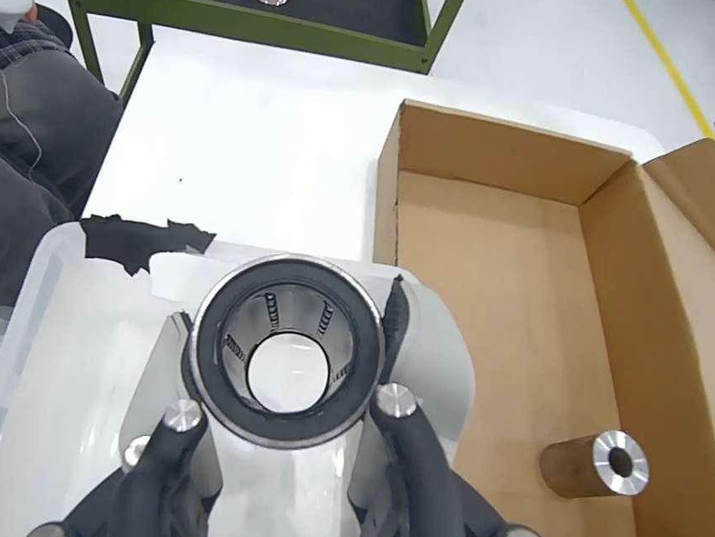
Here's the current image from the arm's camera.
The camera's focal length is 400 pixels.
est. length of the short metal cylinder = 6.4 centimeters
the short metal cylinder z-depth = 22.8 centimeters
